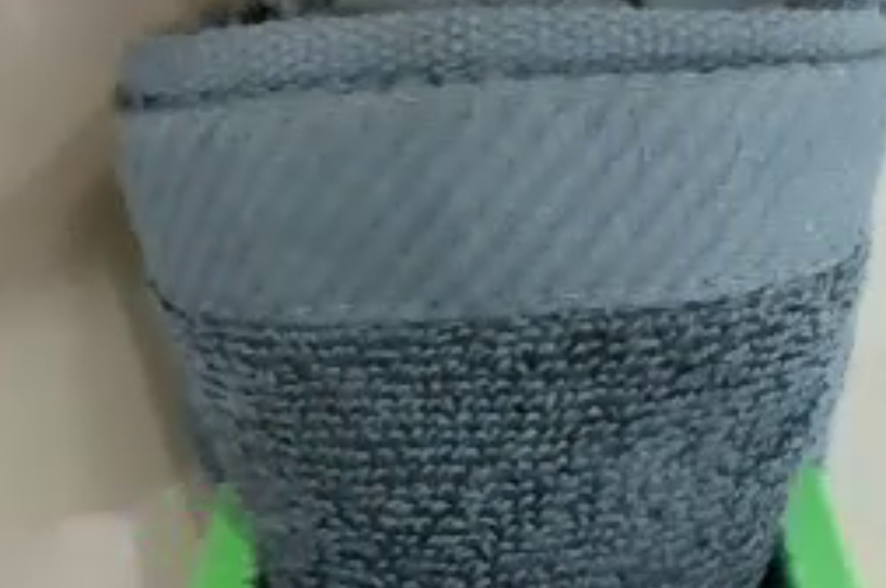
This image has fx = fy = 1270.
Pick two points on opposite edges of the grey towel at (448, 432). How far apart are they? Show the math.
Actual span ≈ 6.2 cm
Opposite edges: (200, 442), (826, 419)
Apparent span = √((826 - 200)² + (442 - 419)²) = 626 px
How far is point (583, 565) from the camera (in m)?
0.113
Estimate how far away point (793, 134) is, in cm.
11.0
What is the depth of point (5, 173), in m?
0.148
